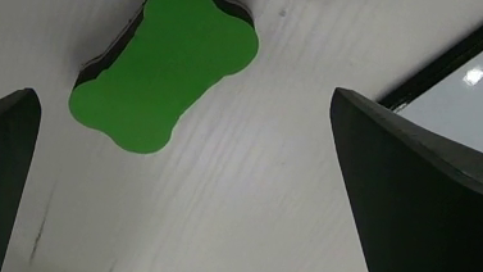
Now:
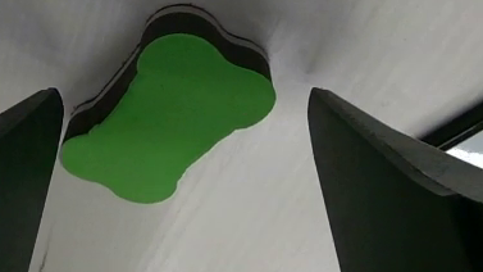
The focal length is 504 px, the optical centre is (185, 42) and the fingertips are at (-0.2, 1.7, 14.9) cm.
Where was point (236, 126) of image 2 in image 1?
[224, 72]
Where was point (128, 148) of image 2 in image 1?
[130, 93]
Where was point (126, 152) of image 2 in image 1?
[128, 97]
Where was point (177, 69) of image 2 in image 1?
[176, 16]
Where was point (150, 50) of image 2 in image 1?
out of view
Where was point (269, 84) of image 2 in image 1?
[253, 31]
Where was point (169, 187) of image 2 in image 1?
[164, 136]
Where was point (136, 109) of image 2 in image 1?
[140, 53]
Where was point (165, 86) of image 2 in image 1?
[165, 32]
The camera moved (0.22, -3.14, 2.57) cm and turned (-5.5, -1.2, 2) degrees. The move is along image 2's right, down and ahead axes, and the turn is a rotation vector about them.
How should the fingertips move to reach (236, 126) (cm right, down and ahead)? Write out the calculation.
Match in image 1: (224, 72)
Lens distortion: small
Without the rotation = (224, 72) rotated by (5.5, 1.2, -2) degrees = (235, 22)
Parallax in y = 22 − 126 = -104 px
Pixels from centre = 22 − 42 = -20 px
Depth = (focal length × move down − pixels from centre × move ahead) ÷ parallax = (504 × (-3.14) − (-20) × 2.57) ÷ (-104) = (-1582.56 − (-51.4)) ÷ (-104) = -1531.16 ÷ (-104) = 14.7 cm
Right of the camera = (x − centre x) × depth ÷ focal length = (236 − 185) × 14.7 ÷ 504 = 1.5 cm
Down from the camera = (y − centre y) × depth ÷ focal length = (126 − 42) × 14.7 ÷ 504 = 2.4 cm
From the fingertips = (right, down, depth) − fingertips = (1.5, 2.4, 14.7) − (-0.2, 1.7, 14.9) = (1.7, 0.7, -0.2) cm
Between the fingers? yes
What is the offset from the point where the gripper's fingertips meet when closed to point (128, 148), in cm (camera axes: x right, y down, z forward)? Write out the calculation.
Match in image 1: (130, 93)
Lens distortion: small
Without the rotation = (130, 93) rotated by (5.5, 1.2, -2) degrees = (142, 46)
Parallax in y = 46 − 148 = -102 px
Pixels from centre = 46 − 42 = 4 px
Depth = (focal length × move down − pixels from centre × move ahead) ÷ parallax = (504 × (-3.14) − 4 × 2.57) ÷ (-102) = (-1582.56 − 10.28) ÷ (-102) = -1592.84 ÷ (-102) = 15.6 cm
Right of the camera = (x − centre x) × depth ÷ focal length = (128 − 185) × 15.6 ÷ 504 = -1.8 cm
Down from the camera = (y − centre y) × depth ÷ focal length = (148 − 42) × 15.6 ÷ 504 = 3.3 cm
From the fingertips = (right, down, depth) − fingertips = (-1.8, 3.3, 15.6) − (-0.2, 1.7, 14.9) = (-1.6, 1.6, 0.7) cm
Between the fingers? maybe
